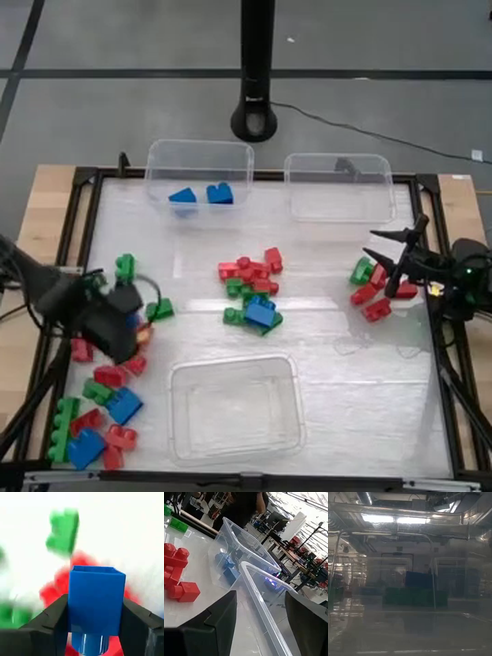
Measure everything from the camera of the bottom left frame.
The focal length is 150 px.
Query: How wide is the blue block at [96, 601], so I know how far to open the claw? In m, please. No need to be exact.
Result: 0.03 m
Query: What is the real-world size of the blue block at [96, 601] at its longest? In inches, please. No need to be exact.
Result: 2 in
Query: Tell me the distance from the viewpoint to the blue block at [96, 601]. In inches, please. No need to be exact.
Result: 3 in
